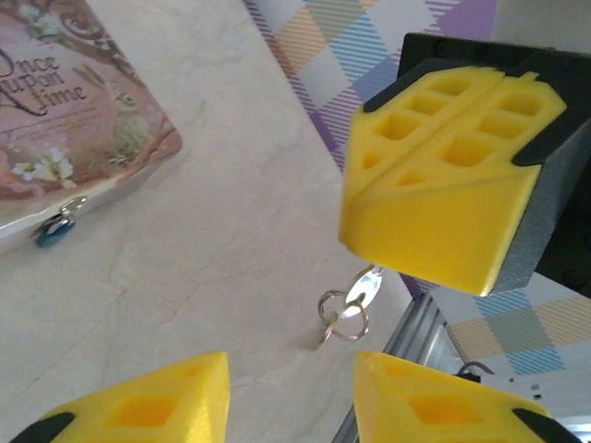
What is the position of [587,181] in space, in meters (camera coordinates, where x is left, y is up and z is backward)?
(-0.087, 0.012, -0.115)

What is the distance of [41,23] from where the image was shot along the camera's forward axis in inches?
11.76

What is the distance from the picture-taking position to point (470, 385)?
0.072m

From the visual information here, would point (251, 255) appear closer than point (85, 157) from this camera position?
No

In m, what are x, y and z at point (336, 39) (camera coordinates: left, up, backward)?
(-0.077, 0.343, -0.725)

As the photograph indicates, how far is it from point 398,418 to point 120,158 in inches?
11.81

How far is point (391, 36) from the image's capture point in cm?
67.7

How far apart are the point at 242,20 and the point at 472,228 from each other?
2.361 ft

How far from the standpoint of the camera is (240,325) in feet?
1.408

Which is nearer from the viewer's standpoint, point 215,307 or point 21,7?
point 21,7

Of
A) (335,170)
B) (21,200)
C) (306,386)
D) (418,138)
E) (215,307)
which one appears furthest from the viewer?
(335,170)

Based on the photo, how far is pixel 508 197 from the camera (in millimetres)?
78

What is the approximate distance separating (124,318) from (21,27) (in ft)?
0.810

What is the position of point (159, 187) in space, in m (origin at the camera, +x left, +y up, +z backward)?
(0.150, 0.037, -0.422)

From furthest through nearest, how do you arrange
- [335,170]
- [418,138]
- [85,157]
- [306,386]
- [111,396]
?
[335,170] > [306,386] > [85,157] > [418,138] > [111,396]

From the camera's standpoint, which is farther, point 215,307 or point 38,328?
point 215,307

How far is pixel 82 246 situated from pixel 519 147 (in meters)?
0.352

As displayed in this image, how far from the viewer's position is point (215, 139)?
518 mm

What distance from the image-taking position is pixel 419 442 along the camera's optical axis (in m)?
0.056

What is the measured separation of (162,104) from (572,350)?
796 millimetres

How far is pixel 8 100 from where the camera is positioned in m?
0.258

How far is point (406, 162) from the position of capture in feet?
0.289

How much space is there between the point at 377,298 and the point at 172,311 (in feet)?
1.247
